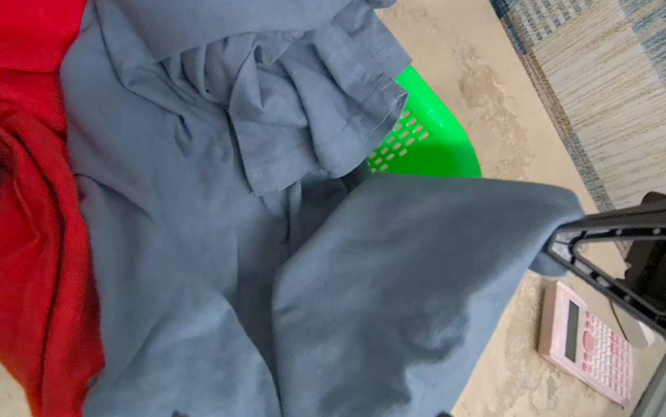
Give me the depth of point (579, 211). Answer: around 8.3 inches
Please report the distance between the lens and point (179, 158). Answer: around 9.3 inches
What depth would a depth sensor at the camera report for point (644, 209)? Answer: around 8.2 inches
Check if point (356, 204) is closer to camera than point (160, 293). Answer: no
